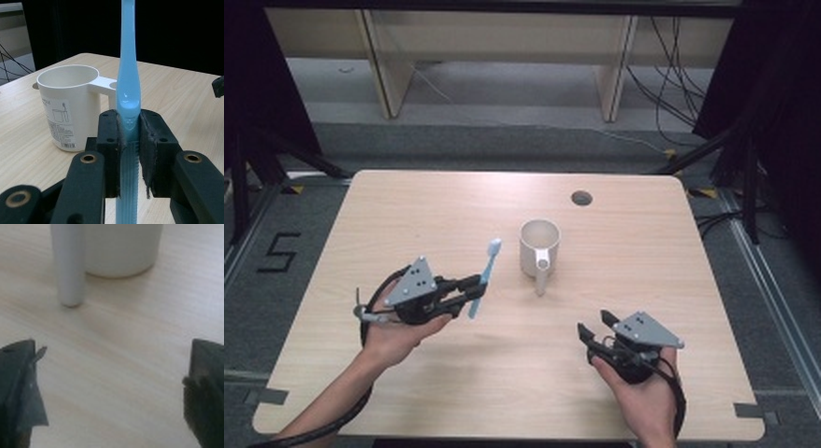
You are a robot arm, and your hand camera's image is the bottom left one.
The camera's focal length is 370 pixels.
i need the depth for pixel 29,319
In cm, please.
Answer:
~23.1 centimetres.
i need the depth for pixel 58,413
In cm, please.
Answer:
~18.2 centimetres.
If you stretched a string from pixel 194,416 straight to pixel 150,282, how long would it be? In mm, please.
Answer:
~180 millimetres.
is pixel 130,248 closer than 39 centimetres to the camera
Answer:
Yes.
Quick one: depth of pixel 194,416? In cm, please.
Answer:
~9.7 centimetres.
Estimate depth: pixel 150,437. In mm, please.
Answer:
~175 millimetres.
